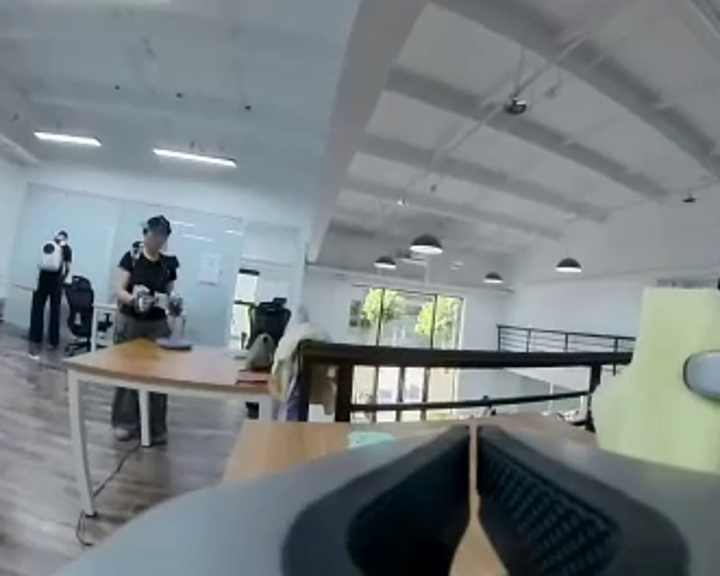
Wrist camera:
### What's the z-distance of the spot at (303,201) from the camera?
That's 213.2 in.

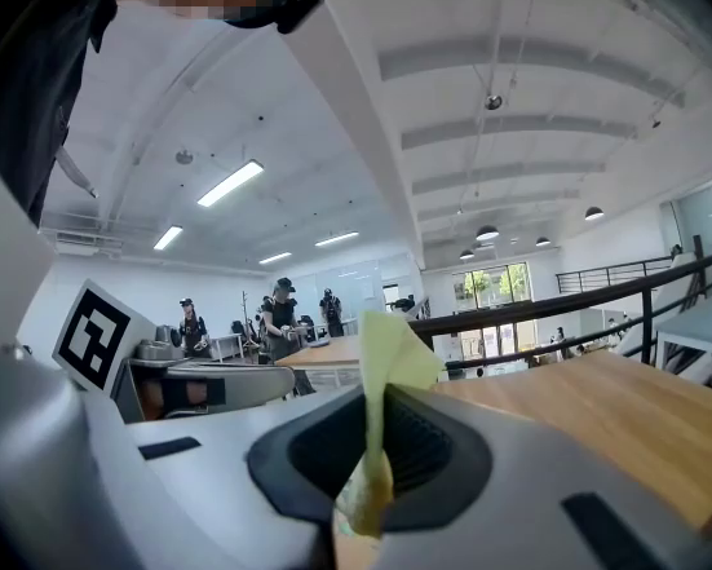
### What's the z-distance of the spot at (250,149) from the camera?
That's 95.3 in.

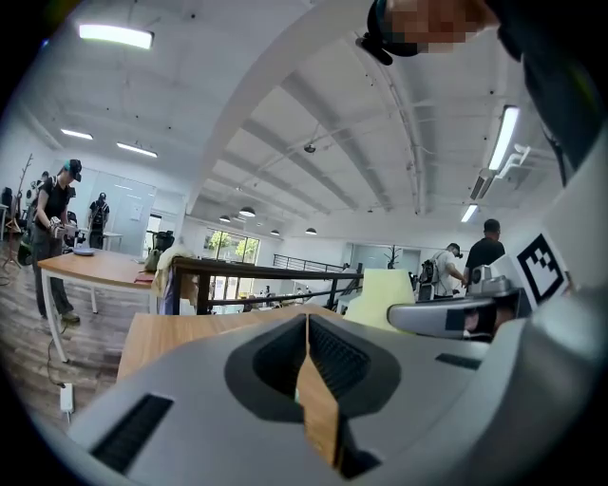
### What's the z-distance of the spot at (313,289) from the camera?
That's 252.6 in.

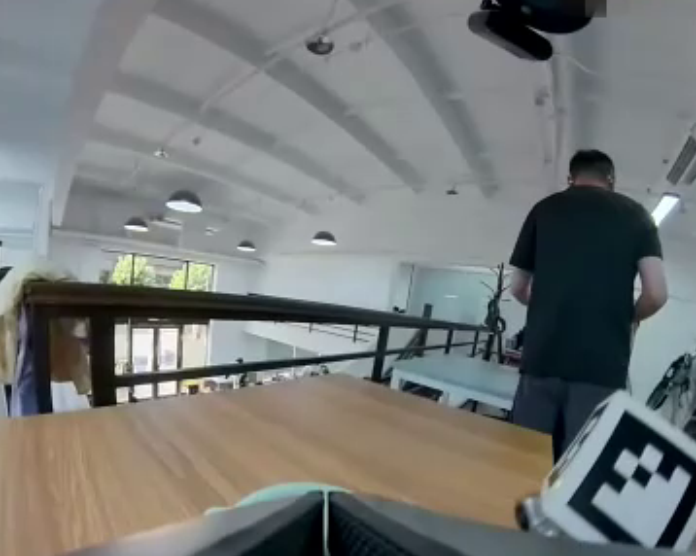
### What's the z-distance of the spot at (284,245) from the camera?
That's 266.8 in.

